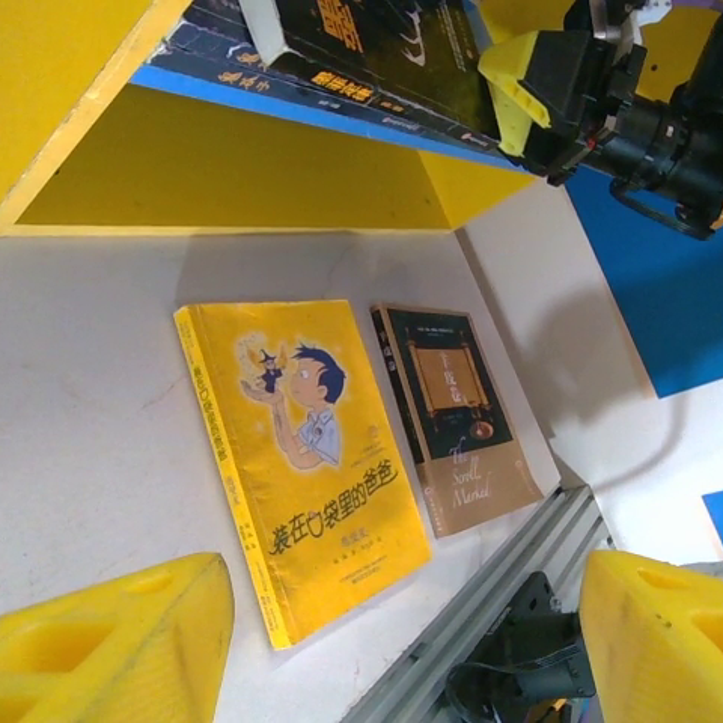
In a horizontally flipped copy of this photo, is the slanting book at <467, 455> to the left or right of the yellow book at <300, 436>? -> left
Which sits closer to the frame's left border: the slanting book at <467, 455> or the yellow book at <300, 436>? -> the yellow book
